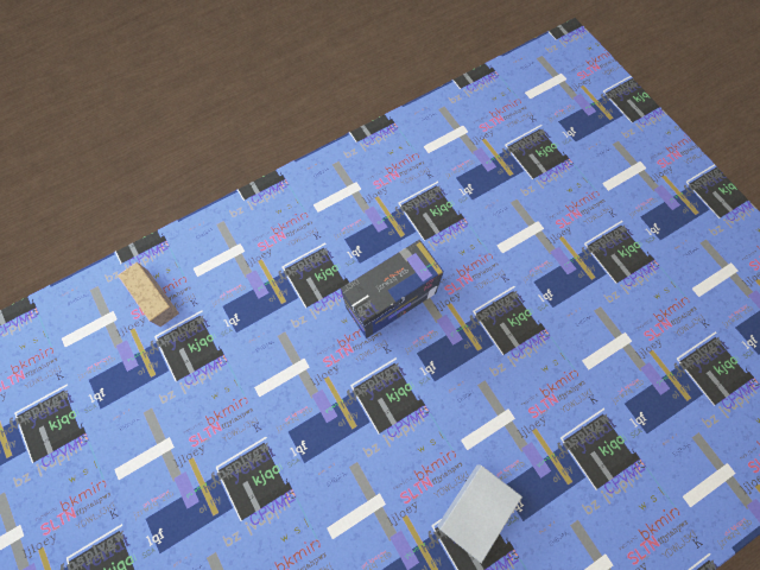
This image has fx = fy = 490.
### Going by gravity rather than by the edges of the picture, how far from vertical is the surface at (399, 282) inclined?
90 deg

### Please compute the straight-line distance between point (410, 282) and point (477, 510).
0.217 meters

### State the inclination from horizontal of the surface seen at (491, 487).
0 deg

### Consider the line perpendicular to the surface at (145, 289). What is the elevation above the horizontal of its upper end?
89 deg

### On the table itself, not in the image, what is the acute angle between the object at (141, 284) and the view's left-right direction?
50 deg

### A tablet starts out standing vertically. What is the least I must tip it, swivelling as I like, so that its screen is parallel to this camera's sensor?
72 deg

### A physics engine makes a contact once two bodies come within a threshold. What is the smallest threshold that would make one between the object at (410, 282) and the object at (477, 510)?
0.165 meters

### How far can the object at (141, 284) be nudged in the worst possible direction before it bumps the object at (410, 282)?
0.180 meters

